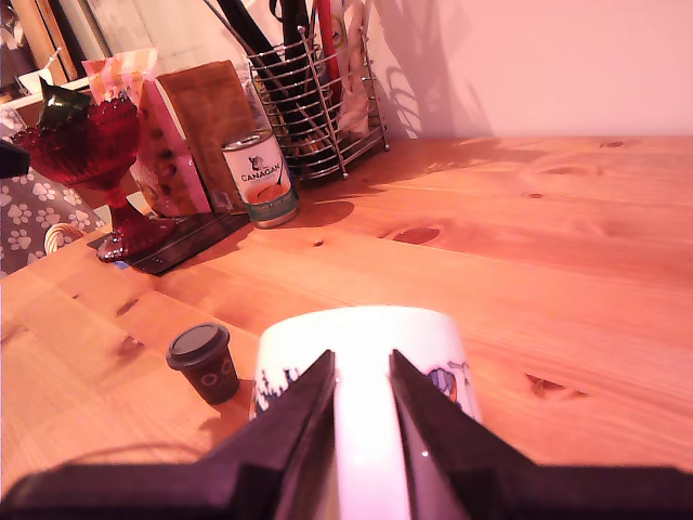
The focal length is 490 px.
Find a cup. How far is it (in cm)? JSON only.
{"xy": [198, 352], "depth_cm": 27.3}
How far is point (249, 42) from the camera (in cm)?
51.2
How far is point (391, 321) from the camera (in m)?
0.148
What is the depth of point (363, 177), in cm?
57.0
